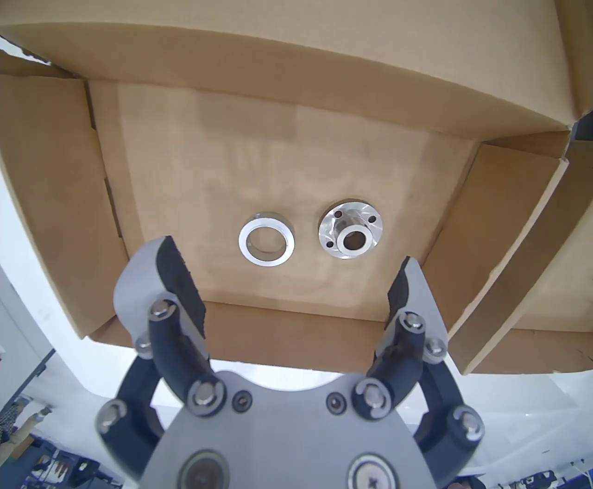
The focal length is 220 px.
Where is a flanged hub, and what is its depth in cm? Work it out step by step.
Position in the image: (350, 229)
Edges: (320, 243), (379, 214)
Apparent size = sqrt((379 - 320)**2 + (243 - 214)**2) = 66 px
True size ~ 5.6 cm
Distance from the camera = focal length * true size / apparent size = 220 * 5.6 / 66 = 18.7 cm
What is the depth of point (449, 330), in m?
0.174
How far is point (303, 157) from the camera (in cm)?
17.3
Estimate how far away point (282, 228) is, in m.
0.188
